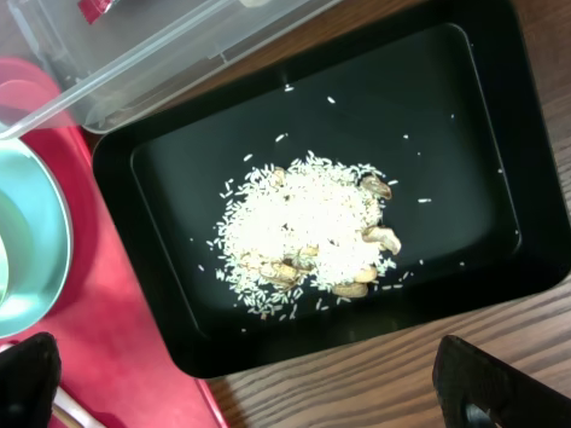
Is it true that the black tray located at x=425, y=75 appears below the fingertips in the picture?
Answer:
no
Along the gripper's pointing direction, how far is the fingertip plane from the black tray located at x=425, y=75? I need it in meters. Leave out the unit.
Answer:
0.200
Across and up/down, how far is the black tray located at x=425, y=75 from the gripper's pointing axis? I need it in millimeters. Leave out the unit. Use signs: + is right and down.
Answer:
[117, -45]
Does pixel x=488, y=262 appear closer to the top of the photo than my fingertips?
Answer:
yes
